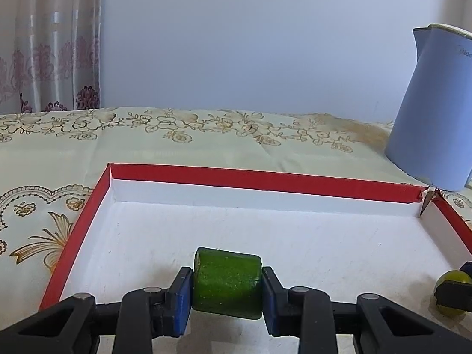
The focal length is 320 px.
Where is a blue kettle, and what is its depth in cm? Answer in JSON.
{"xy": [438, 134], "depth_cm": 37.1}
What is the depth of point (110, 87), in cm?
112.7
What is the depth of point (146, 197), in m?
0.27
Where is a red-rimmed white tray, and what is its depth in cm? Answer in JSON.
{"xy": [346, 238], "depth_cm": 25.9}
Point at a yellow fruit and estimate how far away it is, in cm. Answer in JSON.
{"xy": [453, 275], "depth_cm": 18.6}
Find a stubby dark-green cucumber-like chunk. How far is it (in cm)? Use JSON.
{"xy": [227, 287], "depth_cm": 13.4}
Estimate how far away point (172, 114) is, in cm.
46.6
